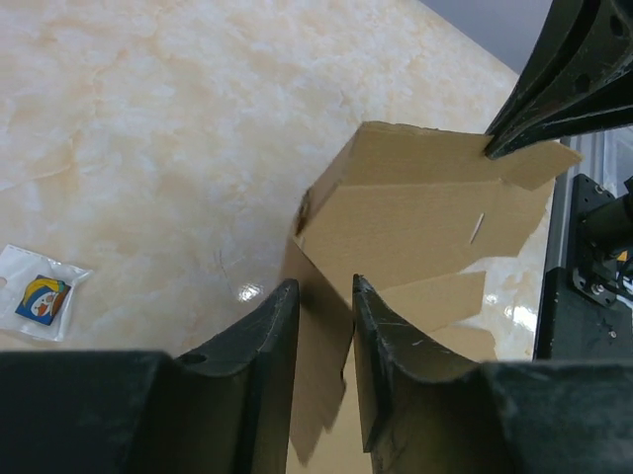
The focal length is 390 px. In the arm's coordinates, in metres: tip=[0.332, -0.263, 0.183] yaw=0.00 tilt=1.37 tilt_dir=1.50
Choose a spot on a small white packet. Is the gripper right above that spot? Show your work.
Small white packet: pixel (38, 285)
Where the gripper would land: (323, 287)
Error right in the image ≈ -0.145 m
Error up in the image ≈ 0.033 m
Image right, in the arm's axes = (cos(yaw), sin(yaw)) = (cos(0.00), sin(0.00)) = (1.000, 0.000)
Image up, in the arm's axes = (-sin(yaw), cos(yaw)) = (0.000, 1.000)
Move = error right · image right + error up · image up = -0.145 · (1.000, 0.000) + 0.033 · (0.000, 1.000) = (-0.145, 0.033) m
Goal = tip + move = (0.332, -0.263) + (-0.145, 0.033) = (0.187, -0.230) m
Length of the move = √((-0.145)² + 0.033²) = 0.149 m
Lined up (within 0.02 m)? 0.149 ≥ 0.02, so no
